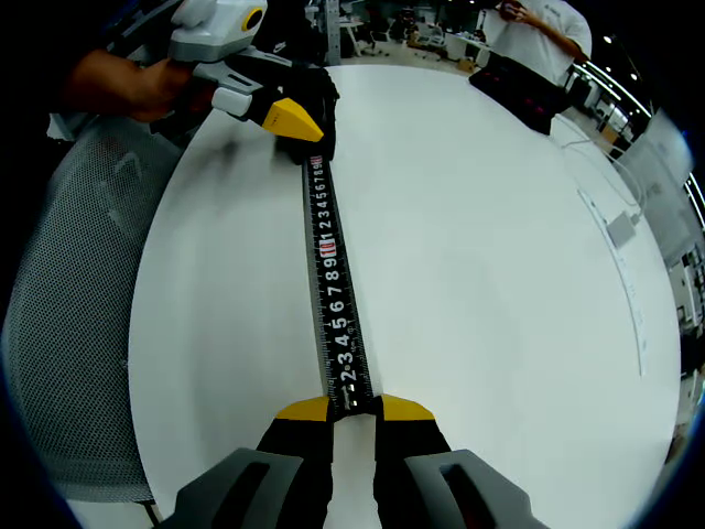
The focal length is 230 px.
8 centimetres — is the point at [284, 222] closer than that to the camera?
Answer: no
Does the gap between the lens and the point at [477, 158] exceed 9.5 centimetres?
Answer: yes
How far away does the point at [303, 388] sit from the point where this was shot?
Answer: 12.8 centimetres
I'd like to know the distance between the point at [477, 158] and the point at [284, 222].
Answer: 21.2 centimetres
From where this photo was taken, how far away is the point at [235, 119]?
Answer: 26.8 centimetres
Give the depth of the point at [204, 344] relative to the camera.
Answer: 13.7 centimetres
From the camera, how far is the point at [246, 197]?
Answer: 18.8 centimetres
